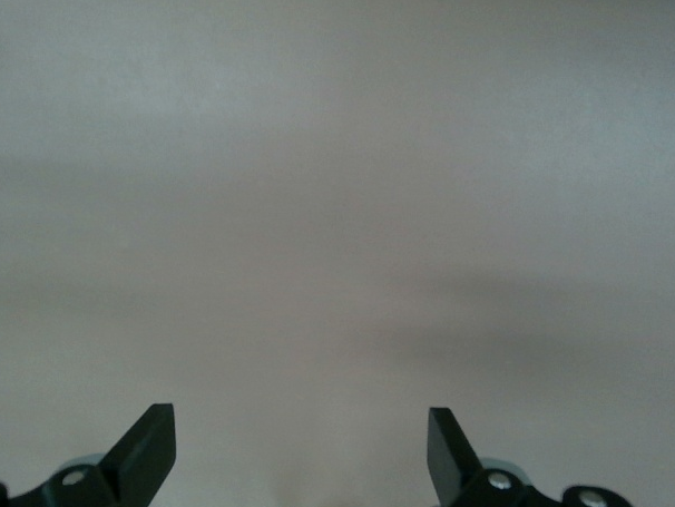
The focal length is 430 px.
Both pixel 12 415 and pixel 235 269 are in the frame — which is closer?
pixel 235 269

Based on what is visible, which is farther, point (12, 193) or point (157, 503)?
point (157, 503)

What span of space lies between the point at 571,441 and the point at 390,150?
510 millimetres

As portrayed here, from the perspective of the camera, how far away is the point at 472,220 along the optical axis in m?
0.57

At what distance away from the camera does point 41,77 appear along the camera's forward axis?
536 millimetres

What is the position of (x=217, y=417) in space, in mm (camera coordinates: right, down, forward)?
(-178, 244, 635)

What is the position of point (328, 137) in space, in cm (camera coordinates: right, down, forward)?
(-1.2, -14.7, 55.0)

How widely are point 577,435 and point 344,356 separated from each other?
372 mm

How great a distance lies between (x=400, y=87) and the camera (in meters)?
0.54

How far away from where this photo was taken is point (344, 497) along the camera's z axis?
0.66m

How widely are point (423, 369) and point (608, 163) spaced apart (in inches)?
14.48

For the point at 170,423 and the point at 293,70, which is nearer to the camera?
the point at 170,423

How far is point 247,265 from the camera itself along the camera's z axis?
0.59 m

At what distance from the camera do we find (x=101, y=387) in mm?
627

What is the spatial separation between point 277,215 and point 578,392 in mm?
503

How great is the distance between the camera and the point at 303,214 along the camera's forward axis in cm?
57.3

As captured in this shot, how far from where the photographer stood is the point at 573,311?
60.0cm

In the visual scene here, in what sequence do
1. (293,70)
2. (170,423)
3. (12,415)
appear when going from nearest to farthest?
(170,423) < (293,70) < (12,415)

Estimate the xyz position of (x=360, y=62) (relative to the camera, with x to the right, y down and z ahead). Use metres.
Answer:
(0.028, -0.234, 0.530)

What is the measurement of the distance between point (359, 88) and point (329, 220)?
16.9cm

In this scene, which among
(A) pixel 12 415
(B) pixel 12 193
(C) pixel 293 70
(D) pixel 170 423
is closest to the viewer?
(D) pixel 170 423

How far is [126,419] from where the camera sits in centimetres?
63.6

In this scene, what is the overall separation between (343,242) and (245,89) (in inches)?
9.05
